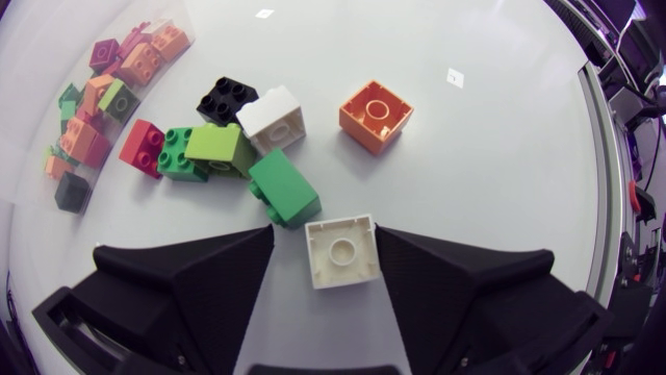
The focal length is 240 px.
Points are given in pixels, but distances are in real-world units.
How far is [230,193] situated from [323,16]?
0.599ft

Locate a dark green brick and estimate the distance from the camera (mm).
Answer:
(283, 188), 105 mm

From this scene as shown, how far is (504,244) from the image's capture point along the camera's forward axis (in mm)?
118

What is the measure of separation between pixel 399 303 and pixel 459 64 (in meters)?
0.196

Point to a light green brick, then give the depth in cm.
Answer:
(221, 148), 11.4 cm

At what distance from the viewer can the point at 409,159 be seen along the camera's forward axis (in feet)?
0.463

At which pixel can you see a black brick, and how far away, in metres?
[227, 99], 0.143 metres

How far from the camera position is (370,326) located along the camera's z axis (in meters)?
0.109

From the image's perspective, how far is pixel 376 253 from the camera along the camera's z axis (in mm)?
99

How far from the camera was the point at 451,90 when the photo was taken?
6.28 inches

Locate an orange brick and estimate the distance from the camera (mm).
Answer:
(375, 116), 138 mm

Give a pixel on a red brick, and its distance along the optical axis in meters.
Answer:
[142,147], 0.121 meters

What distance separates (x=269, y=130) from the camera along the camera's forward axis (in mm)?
122

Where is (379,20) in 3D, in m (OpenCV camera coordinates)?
(0.054, -0.144, 0.190)

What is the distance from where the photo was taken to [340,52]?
17.5cm

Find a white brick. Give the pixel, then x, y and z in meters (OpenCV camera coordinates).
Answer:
(342, 253), at (0.009, 0.037, 0.101)

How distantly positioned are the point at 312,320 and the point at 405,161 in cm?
10.9

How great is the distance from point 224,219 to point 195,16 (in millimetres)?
258

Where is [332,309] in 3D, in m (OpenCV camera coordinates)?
(0.005, 0.077, 0.114)

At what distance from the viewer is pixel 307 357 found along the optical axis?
103 mm

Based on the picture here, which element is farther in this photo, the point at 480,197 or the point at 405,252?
the point at 480,197

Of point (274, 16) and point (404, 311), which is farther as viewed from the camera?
point (274, 16)

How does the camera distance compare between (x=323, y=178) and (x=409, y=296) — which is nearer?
(x=409, y=296)
